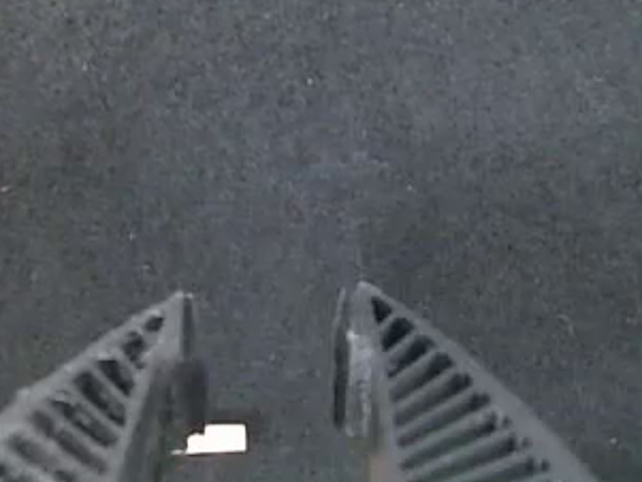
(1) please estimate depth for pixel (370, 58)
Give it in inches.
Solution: 7.8
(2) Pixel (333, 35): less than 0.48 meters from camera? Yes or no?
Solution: yes
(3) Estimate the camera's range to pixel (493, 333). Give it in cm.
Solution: 18.5
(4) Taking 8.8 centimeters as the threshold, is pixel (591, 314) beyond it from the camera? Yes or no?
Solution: yes
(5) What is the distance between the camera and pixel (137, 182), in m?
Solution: 0.194
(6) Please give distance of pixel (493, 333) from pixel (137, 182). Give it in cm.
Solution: 7.6
